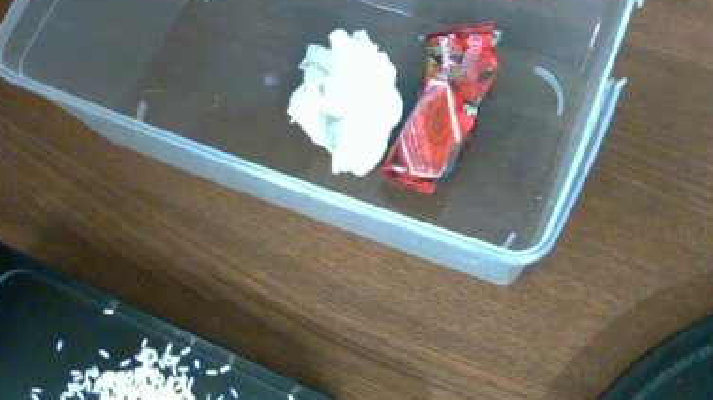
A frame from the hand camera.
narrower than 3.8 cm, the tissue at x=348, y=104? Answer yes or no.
no
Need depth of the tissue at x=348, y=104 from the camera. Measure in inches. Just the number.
14.7
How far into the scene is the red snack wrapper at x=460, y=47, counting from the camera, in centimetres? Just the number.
39.4
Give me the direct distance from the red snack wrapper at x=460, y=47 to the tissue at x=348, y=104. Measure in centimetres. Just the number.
8.4
